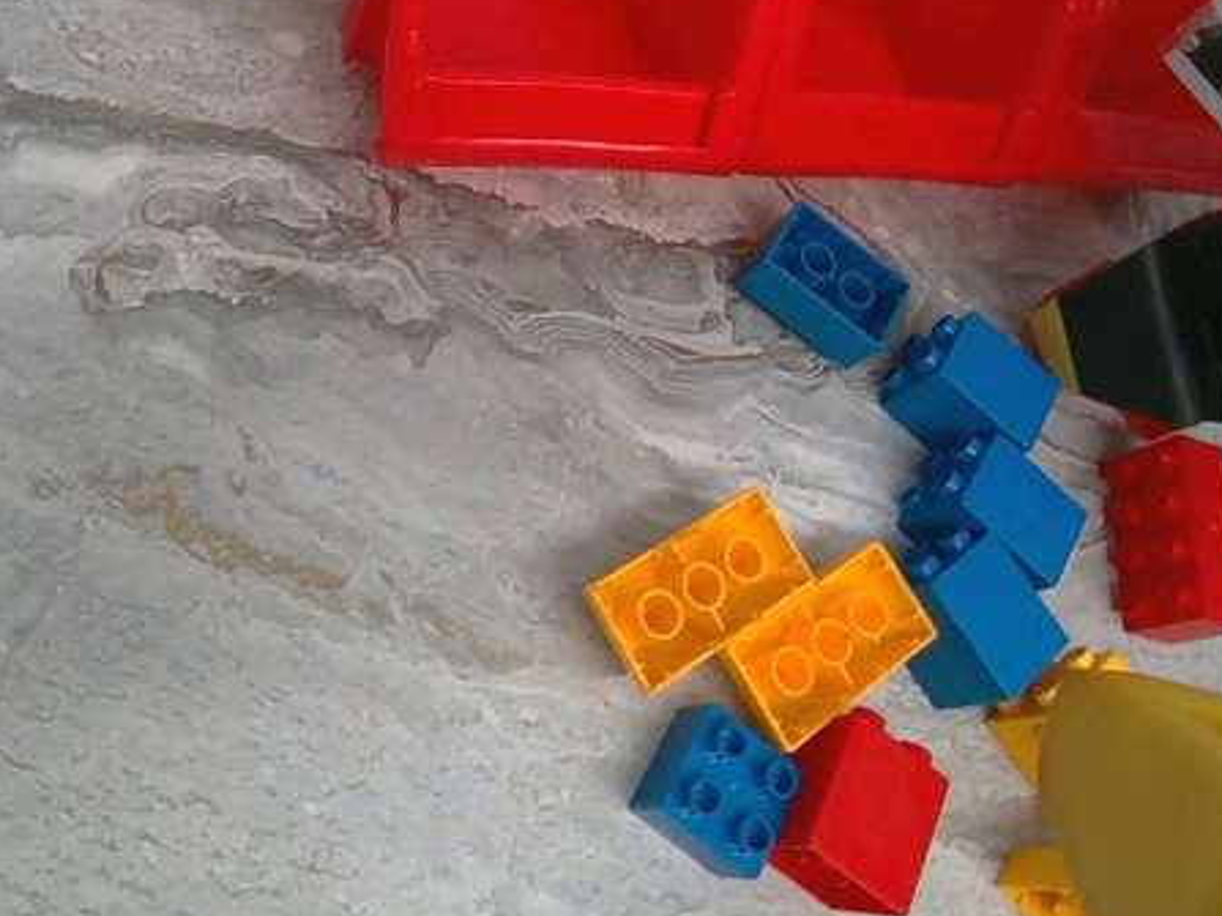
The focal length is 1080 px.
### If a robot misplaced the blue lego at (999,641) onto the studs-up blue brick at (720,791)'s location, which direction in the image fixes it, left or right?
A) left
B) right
B) right

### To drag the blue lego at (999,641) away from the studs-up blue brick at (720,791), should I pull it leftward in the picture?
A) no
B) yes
A) no

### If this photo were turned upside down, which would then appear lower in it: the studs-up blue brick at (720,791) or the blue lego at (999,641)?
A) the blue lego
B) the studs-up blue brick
A) the blue lego

